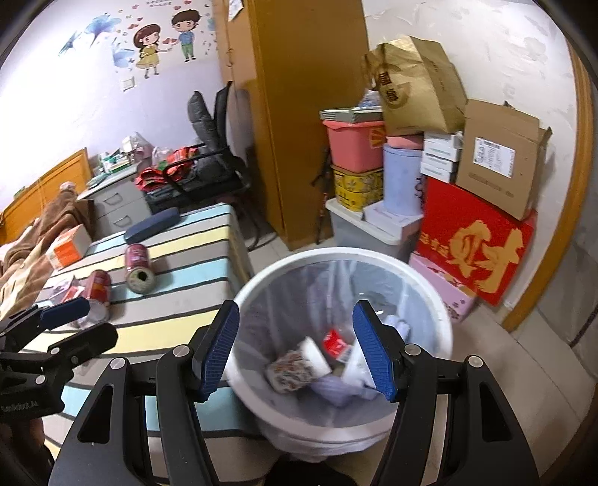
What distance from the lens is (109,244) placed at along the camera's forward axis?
0.443m

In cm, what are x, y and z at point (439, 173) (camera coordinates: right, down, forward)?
(44.5, -22.6, 56.9)

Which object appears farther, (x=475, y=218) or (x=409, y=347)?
(x=475, y=218)

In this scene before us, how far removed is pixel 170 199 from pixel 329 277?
83.8 cm

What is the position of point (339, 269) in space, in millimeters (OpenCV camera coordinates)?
(65, 29, 313)

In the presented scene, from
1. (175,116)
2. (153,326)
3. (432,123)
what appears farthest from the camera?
(175,116)

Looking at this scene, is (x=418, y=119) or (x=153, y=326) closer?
(x=153, y=326)

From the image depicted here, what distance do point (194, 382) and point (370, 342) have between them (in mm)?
72

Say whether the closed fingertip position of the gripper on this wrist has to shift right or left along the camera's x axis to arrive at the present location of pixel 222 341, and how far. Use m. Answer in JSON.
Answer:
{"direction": "left", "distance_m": 0.030}

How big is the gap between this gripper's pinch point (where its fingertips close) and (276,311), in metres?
0.184

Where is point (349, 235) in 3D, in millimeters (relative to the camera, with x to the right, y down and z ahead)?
(247, -55, 989)

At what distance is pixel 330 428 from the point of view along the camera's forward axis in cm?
13.2

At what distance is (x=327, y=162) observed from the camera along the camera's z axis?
950 millimetres

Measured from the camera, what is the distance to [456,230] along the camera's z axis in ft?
1.938

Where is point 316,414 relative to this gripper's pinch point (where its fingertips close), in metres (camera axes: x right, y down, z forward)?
(0.025, 0.142, 0.070)

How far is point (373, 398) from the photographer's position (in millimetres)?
209

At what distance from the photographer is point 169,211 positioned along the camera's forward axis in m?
0.462

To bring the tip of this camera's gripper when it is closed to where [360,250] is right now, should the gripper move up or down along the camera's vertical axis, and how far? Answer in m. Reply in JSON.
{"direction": "up", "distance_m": 0.033}

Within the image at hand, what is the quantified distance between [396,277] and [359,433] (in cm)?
19.6

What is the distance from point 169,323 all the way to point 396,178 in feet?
2.584

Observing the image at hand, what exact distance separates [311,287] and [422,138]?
2.133ft

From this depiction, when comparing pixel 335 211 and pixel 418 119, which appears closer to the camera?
pixel 418 119

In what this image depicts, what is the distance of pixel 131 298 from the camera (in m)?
0.287

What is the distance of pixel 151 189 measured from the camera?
82.9cm

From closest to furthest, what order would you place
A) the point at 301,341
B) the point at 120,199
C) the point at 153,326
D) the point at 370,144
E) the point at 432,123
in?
the point at 153,326 → the point at 301,341 → the point at 432,123 → the point at 370,144 → the point at 120,199

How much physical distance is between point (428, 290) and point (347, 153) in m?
0.718

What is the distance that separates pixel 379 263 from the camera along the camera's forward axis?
0.285 meters
